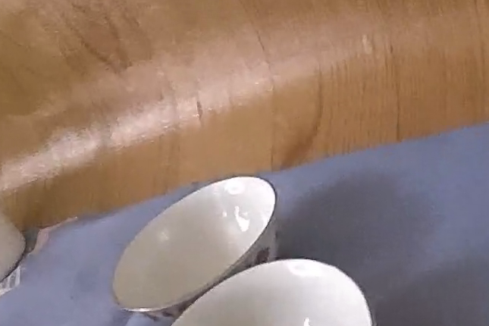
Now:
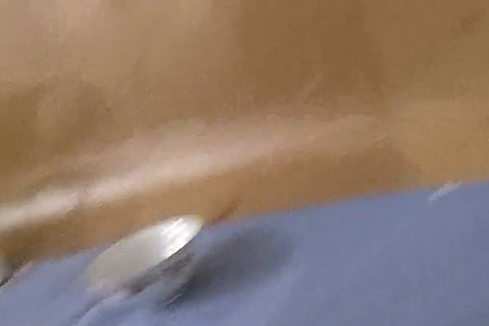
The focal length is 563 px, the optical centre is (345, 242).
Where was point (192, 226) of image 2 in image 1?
[269, 190]
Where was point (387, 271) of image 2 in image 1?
out of view
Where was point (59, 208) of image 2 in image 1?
[77, 153]
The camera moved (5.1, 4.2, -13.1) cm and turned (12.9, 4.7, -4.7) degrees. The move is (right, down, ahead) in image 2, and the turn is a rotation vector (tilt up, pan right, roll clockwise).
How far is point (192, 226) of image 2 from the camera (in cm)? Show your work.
Match in image 1: (269, 190)
Lens distortion: small
Corrected for the turn = (269, 190) rotated by (-12.9, -4.7, 4.7) degrees = (220, 309)
Parallax in y = 309 − 226 = 83 px
Pixels from centre = 309 − 242 = 67 px
Depth = (focal length × move down − pixels from centre × move ahead) ÷ parallax = (563 × 4.2 − 67 × (-13.1)) ÷ 83 = (2364.6 − (-877.7)) ÷ 83 = 3242.3 ÷ 83 = 39.1 cm
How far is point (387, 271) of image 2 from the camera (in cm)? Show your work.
Match in image 1: out of view, so can't triangulate
Depth ≈ 32.6 cm
